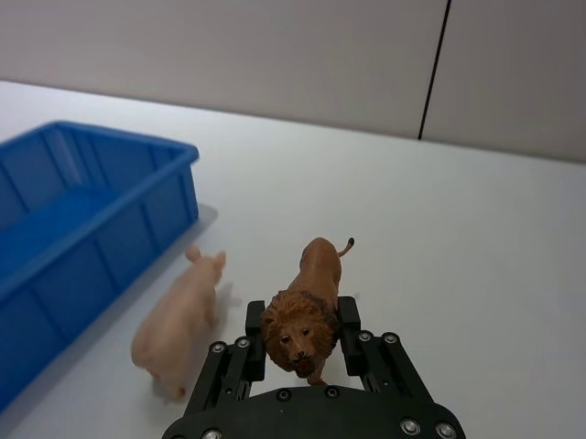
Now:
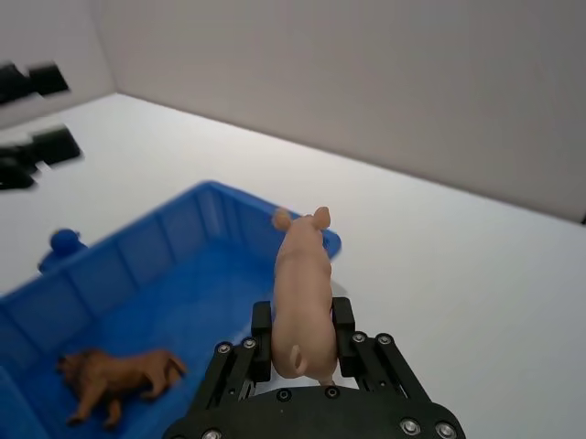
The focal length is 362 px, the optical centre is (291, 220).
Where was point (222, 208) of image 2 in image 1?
[77, 150]
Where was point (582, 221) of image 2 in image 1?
[418, 137]
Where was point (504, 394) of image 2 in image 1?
[359, 261]
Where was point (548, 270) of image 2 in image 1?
[393, 172]
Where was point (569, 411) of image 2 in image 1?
[408, 261]
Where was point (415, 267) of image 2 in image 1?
[282, 186]
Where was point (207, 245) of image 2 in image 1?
[67, 195]
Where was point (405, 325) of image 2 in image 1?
[273, 228]
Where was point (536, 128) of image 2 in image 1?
[369, 57]
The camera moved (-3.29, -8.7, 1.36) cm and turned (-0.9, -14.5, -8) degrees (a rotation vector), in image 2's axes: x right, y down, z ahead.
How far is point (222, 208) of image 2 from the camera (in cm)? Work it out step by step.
Same point in image 1: (77, 150)
Lens distortion: small
Without the rotation = (77, 150) rotated by (0.9, 14.5, 8) degrees = (196, 131)
Disparity in y = 131 - 208 = -77 px
Pixels from centre = 131 - 220 = -89 px
Depth = (focal length × move down - pixels from centre × move ahead) / disparity = (362 × (-8.7) - (-89) × 1.36) / (-77) = (-3149.4 - (-121.04)) / (-77) = -3028.36 / (-77) = 39.3 cm
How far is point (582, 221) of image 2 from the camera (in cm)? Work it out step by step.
Same point in image 1: (418, 137)
Lens distortion: small
Without the rotation = (418, 137) rotated by (0.9, 14.5, 8) degrees = (547, 147)
Disparity in y = 147 - 221 = -74 px
Pixels from centre = 147 - 220 = -73 px
Depth = (focal length × move down - pixels from centre × move ahead) / disparity = (362 × (-8.7) - (-73) × 1.36) / (-74) = (-3149.4 - (-99.28)) / (-74) = -3050.12 / (-74) = 41.2 cm
